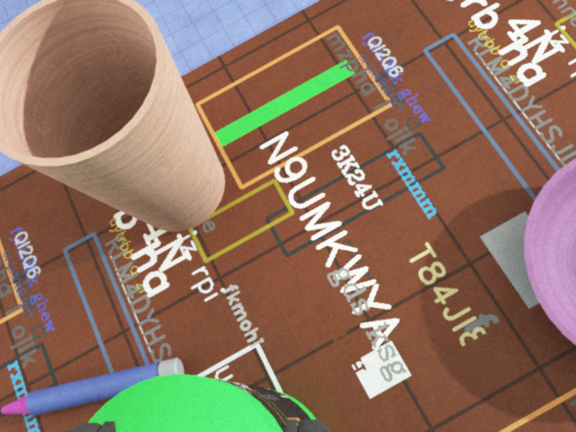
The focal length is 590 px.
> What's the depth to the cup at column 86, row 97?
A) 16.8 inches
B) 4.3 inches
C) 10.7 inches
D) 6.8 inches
C
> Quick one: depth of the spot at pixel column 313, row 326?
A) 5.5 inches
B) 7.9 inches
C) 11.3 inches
C
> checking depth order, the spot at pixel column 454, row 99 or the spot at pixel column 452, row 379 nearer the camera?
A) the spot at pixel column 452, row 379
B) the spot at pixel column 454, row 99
A
